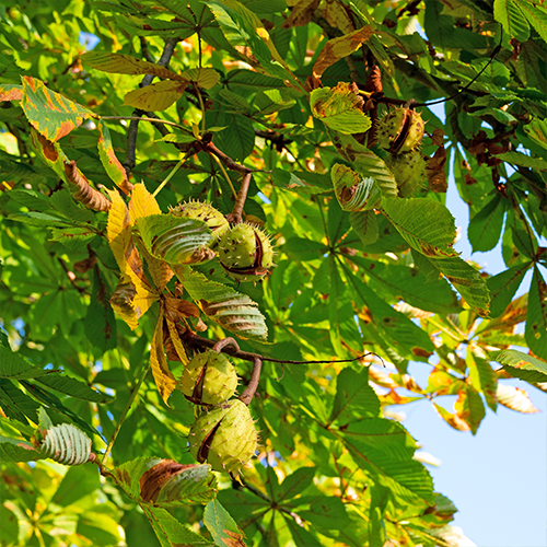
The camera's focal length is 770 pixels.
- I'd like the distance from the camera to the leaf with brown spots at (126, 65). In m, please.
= 0.707
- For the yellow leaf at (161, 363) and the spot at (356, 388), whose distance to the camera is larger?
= spot at (356, 388)
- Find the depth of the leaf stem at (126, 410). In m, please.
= 0.605
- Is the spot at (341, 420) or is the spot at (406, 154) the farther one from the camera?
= spot at (341, 420)
